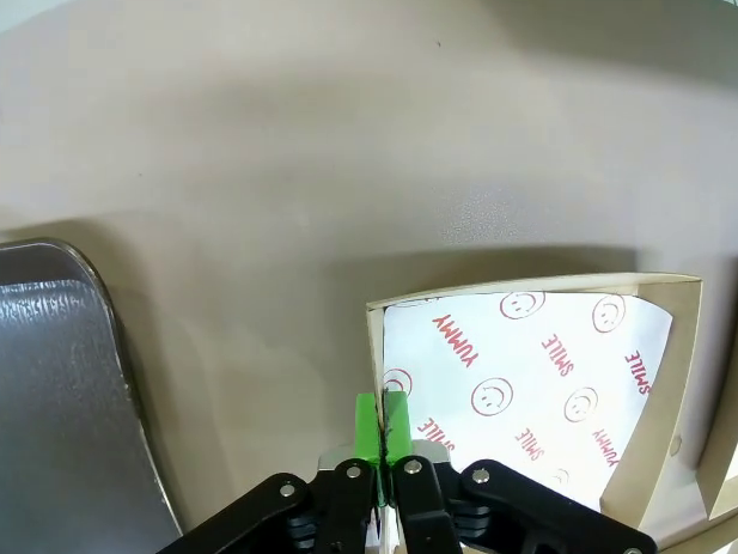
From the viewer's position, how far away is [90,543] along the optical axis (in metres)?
0.184

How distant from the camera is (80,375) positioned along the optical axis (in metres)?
0.161

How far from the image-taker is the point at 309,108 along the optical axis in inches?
5.66

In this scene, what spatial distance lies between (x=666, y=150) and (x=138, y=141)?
21.6cm

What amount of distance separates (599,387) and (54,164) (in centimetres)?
25.6

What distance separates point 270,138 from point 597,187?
4.96 inches

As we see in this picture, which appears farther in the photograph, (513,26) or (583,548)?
(513,26)

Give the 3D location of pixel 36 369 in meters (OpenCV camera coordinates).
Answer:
(-0.159, 0.043, 0.160)

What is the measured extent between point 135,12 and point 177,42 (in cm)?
2.7

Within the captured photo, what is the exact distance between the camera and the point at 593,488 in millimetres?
186

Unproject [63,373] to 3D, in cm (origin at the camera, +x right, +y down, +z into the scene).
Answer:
(-14.0, 4.4, 16.0)

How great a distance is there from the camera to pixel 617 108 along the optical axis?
5.73 inches

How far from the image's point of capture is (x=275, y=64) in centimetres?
14.0

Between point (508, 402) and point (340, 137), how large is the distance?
0.125 metres

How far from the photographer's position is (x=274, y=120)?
0.144 m

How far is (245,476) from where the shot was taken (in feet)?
0.577

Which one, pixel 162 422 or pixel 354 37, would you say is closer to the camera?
pixel 354 37

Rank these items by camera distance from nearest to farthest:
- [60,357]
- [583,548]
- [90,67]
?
[583,548], [90,67], [60,357]

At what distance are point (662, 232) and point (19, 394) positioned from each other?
314 mm

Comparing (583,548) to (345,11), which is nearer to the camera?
(583,548)

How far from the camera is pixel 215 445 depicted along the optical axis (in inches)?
6.77

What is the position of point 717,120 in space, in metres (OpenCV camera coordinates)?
(0.163, -0.075, 0.146)

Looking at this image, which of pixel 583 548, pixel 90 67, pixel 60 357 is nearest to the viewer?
pixel 583 548
